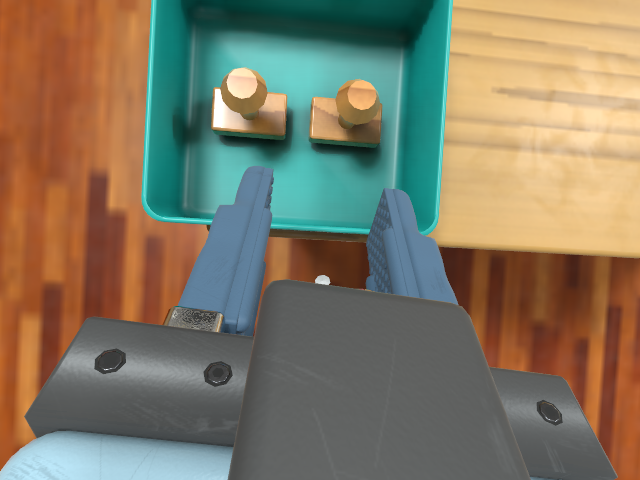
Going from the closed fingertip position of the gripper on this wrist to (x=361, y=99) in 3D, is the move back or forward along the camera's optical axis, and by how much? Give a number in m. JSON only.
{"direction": "forward", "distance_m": 0.053}

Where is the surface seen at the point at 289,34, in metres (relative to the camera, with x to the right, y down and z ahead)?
(-0.021, -0.144, 0.272)

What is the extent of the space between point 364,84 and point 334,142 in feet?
0.191

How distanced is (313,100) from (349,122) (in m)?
0.033

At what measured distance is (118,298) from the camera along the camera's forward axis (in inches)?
37.68

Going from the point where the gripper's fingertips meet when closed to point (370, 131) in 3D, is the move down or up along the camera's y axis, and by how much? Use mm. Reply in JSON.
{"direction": "up", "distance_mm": 59}

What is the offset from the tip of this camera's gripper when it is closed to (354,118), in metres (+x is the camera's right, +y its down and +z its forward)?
(0.018, -0.055, 0.060)

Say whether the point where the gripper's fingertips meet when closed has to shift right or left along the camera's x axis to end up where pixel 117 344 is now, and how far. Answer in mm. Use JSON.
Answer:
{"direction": "left", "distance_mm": 36}

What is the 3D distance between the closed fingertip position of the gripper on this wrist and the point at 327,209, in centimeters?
12.0

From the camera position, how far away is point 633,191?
305 mm

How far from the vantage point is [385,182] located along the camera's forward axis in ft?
0.923

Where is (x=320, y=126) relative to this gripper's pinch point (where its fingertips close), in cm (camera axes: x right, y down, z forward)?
(-0.1, -6.2, 9.9)

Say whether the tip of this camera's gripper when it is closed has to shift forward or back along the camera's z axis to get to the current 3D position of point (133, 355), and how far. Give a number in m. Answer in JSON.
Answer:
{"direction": "back", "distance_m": 0.091}

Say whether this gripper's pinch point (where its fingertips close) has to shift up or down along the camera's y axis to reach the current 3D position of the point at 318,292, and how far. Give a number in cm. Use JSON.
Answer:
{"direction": "down", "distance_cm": 2.1}

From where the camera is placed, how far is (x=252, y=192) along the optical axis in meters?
0.130

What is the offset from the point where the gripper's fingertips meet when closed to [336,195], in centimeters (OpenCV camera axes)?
(1.1, -1.9, 12.0)

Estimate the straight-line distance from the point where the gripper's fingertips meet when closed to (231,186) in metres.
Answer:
0.131

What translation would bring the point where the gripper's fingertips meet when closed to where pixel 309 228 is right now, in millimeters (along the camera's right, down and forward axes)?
(-7, 7, 52)

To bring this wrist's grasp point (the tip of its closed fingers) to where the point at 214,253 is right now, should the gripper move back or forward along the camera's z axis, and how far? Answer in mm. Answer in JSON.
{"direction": "back", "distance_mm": 54}
